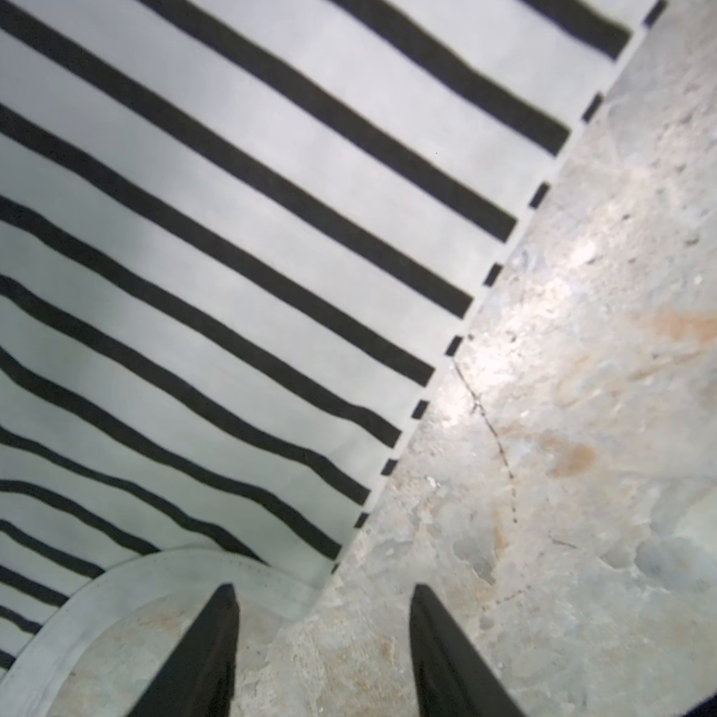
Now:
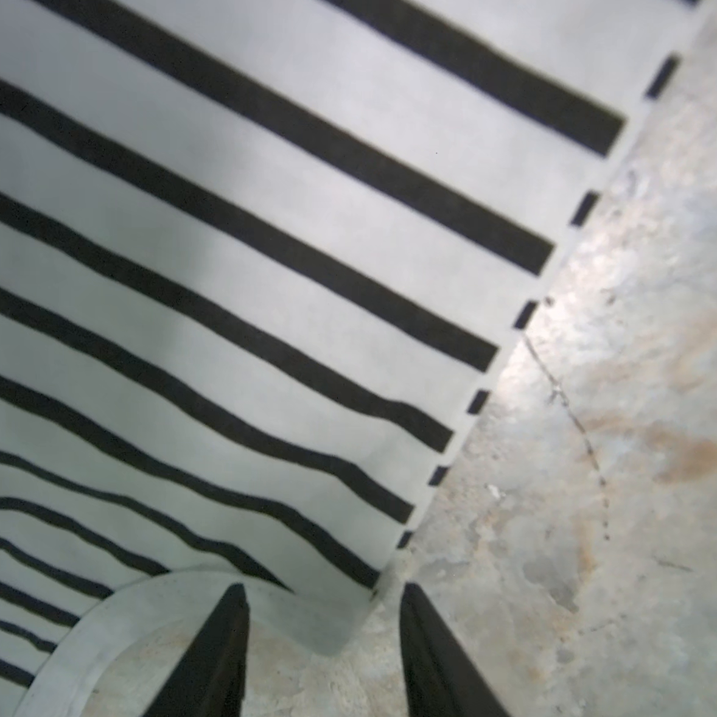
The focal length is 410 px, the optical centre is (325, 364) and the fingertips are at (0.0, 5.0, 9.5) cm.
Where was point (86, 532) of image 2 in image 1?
[86, 514]
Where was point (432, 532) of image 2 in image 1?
[383, 515]
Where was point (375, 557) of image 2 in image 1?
[338, 535]
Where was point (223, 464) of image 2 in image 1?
[217, 453]
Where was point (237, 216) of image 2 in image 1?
[240, 257]
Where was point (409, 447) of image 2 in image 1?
[368, 443]
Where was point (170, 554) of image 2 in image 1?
[162, 534]
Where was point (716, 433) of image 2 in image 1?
[587, 439]
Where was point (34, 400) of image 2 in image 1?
[60, 395]
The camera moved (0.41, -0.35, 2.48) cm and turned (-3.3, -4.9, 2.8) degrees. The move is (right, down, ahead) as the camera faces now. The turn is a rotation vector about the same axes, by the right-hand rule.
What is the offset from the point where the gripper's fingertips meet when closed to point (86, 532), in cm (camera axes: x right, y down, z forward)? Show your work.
Same point in image 1: (86, 514)
Lens distortion: small
Without the rotation = (86, 514) rotated by (3.3, 4.9, -2.8) degrees = (141, 492)
Disparity in x = 141 - 86 = 55 px
Pixels from centre = 141 - 325 = -184 px
Depth = (focal length × move right - pixels from centre × move ahead) / disparity = (410 × 0.41 - (-184) × 2.48) / 55 = (168.1 - (-456.32)) / 55 = 624.42 / 55 = 11.4 cm
Right of the camera ≈ -6.7 cm
Down from the camera ≈ 4.3 cm
From the fingertips = (right, down, depth) - fingertips = (-6.7, 4.3, 11.4) - (0.0, 5.0, 9.5) = (-6.7, -0.7, 1.9) cm
If I closed now, would that point be between the fingertips? no
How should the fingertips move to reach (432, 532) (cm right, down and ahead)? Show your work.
Same point in image 1: (383, 515)
Lens distortion: small
Without the rotation = (383, 515) rotated by (3.3, 4.9, -2.8) degrees = (425, 487)
Disparity in y = 487 - 532 = -45 px
Pixels from centre = 487 - 364 = 123 px
Depth = (focal length × move down - pixels from centre × move ahead) / disparity = (410 × (-0.35) - 123 × 2.48) / (-45) = (-143.5 - 305.04) / (-45) = -448.54 / (-45) = 10.0 cm
Right of the camera ≈ 2.6 cm
Down from the camera ≈ 3.8 cm
From the fingertips = (right, down, depth) - fingertips = (2.6, 3.8, 10.0) - (0.0, 5.0, 9.5) = (2.6, -1.2, 0.5) cm
If I closed now, would that point be between the fingertips? maybe
